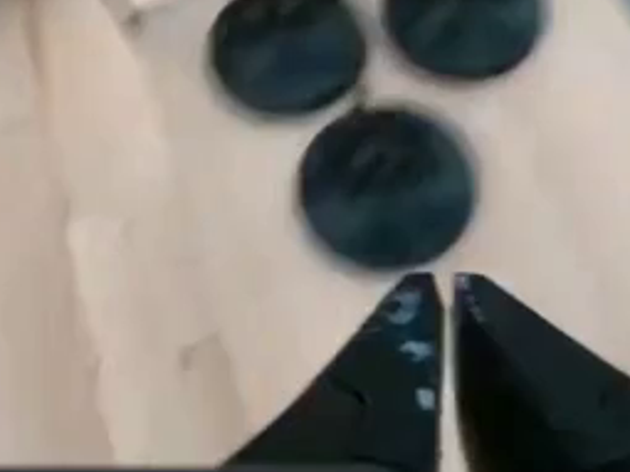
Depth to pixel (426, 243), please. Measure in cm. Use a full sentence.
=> The estimated depth of pixel (426, 243) from the camera is 28.6cm.
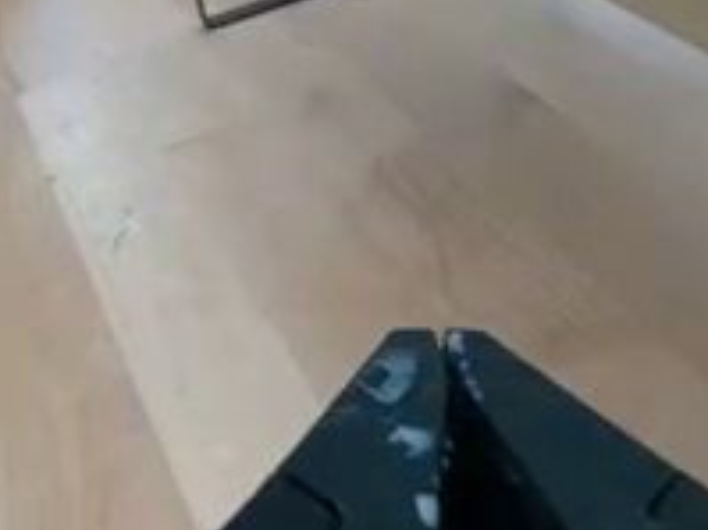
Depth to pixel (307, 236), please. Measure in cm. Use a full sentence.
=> The estimated depth of pixel (307, 236) from the camera is 35.9cm.
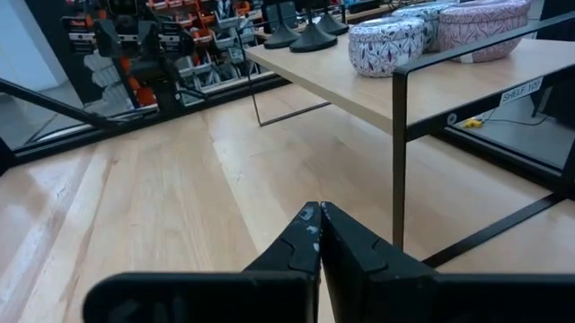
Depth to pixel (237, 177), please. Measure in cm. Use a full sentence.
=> The estimated depth of pixel (237, 177) from the camera is 38.0cm.
